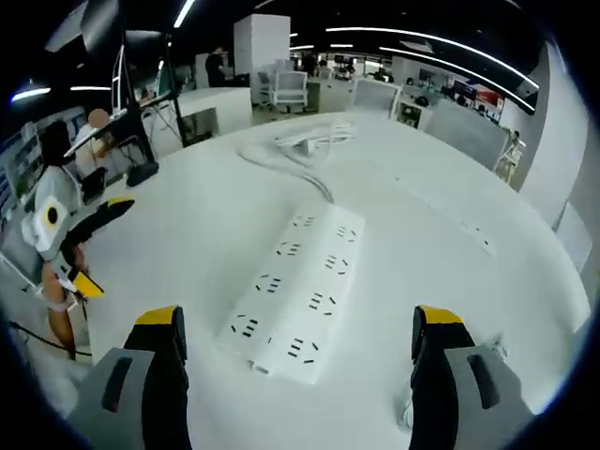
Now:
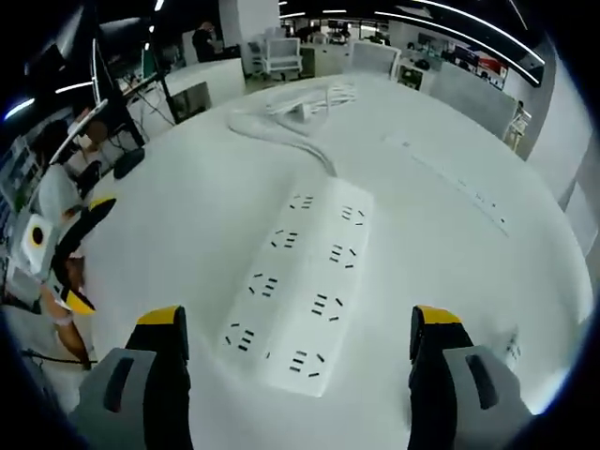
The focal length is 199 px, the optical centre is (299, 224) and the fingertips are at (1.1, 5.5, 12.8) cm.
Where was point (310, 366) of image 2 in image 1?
[306, 353]
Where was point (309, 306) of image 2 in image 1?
[307, 301]
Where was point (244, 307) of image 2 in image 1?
[251, 301]
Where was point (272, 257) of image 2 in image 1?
[277, 262]
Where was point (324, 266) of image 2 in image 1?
[321, 271]
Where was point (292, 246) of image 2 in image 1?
[295, 254]
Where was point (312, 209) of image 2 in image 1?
[312, 227]
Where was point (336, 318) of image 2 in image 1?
[329, 313]
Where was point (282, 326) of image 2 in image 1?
[283, 317]
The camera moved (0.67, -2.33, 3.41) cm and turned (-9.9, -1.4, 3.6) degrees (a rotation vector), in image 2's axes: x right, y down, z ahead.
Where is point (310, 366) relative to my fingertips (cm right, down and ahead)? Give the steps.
Same point in image 1: (306, 353)
Lens distortion: too large to triangulate
Depth ≈ 11.8 cm
Right of the camera ≈ 0.8 cm
Down from the camera ≈ 10.4 cm
From the fingertips = (right, down, depth) - fingertips = (0.8, 10.4, 11.8) - (1.1, 5.5, 12.8) = (-0.3, 4.9, -1.0) cm
Would the fingertips close on that exact spot? no
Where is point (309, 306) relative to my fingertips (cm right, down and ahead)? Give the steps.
Same point in image 1: (307, 301)
Lens distortion: small
Without the rotation = (307, 301) rotated by (9.9, 1.4, -3.6) degrees = (315, 263)
Parallax in y = 263 - 306 = -43 px
Pixels from centre = 263 - 224 = 39 px
Depth = (focal length × move down - pixels from centre × move ahead) / parallax = (199 × (-2.33) - 39 × 3.41) / (-43) = (-463.67 - 132.99) / (-43) = -596.66 / (-43) = 13.9 cm
Right of the camera ≈ 0.8 cm
Down from the camera ≈ 6.1 cm
From the fingertips = (right, down, depth) - fingertips = (0.8, 6.1, 13.9) - (1.1, 5.5, 12.8) = (-0.3, 0.6, 1.1) cm
Would the fingertips close on that exact spot? maybe
